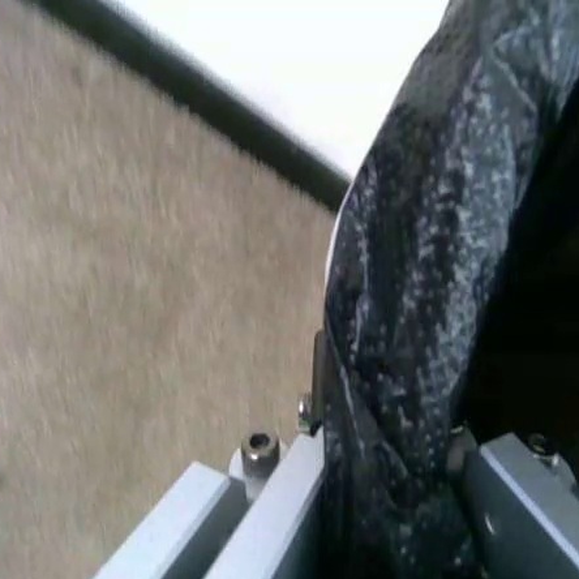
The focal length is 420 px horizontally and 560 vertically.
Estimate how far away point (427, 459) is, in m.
0.080
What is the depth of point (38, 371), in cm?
34.2
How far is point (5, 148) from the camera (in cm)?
35.4
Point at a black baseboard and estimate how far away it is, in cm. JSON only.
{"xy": [142, 52], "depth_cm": 40.6}
